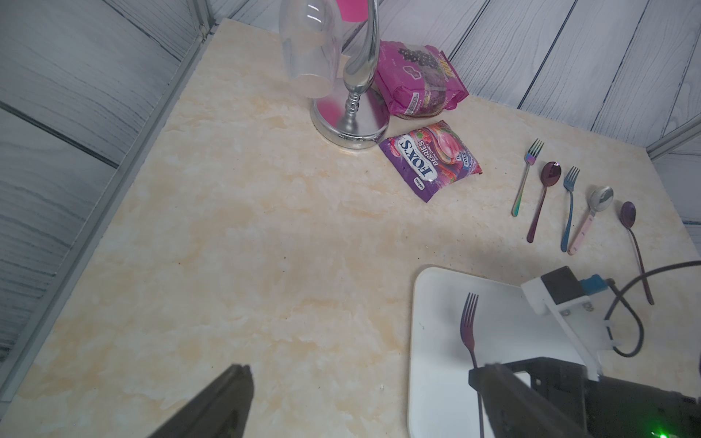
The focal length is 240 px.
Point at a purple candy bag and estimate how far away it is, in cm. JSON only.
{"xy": [420, 84], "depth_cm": 42.3}
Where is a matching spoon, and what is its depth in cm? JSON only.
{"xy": [629, 208], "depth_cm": 51.6}
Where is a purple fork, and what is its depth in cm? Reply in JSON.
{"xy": [471, 303], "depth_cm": 35.6}
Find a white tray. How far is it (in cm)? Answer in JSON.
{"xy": [436, 364], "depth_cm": 31.6}
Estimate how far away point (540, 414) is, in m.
0.06
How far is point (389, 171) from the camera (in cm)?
42.3
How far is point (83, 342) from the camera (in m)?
0.25
